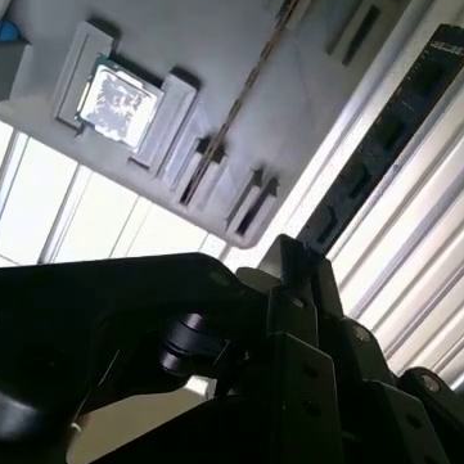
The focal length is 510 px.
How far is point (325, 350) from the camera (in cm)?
11.9
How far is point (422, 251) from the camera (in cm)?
32.8
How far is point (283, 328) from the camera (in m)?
0.10
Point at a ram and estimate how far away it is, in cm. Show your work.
Pixel: (382, 145)
Endpoints: (307, 245), (463, 29)
Size in the image = √((463 − 307)² + (245 − 29)²) = 266 px
Actual size ≈ 6.9 cm
Distance from the camera = focal length × actual size ÷ size in the image = 510 × 6.9 ÷ 266 = 13.2 cm
